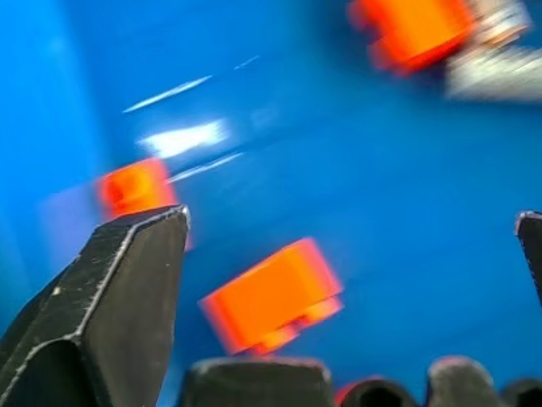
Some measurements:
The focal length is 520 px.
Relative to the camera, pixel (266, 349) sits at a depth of 15 centimetres.
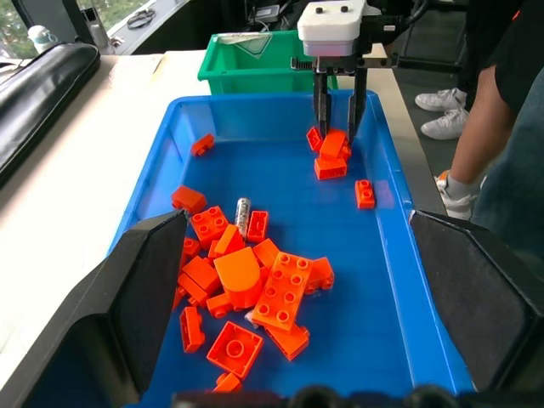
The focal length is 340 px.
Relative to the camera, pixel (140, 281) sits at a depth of 7 centimetres.
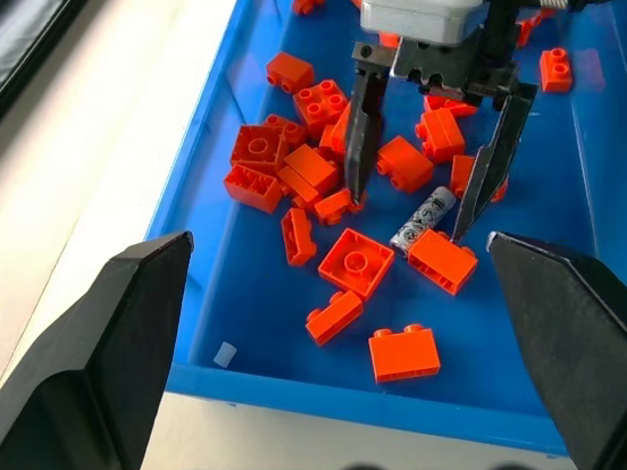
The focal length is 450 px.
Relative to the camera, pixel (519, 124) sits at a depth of 20 centimetres.
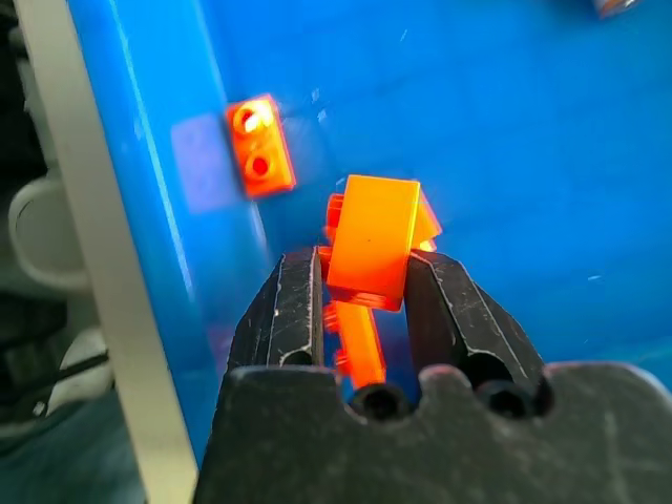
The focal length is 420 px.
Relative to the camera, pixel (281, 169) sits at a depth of 13 centimetres.
